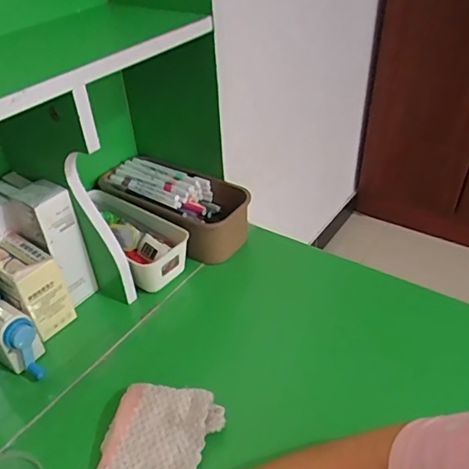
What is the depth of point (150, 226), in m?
0.651
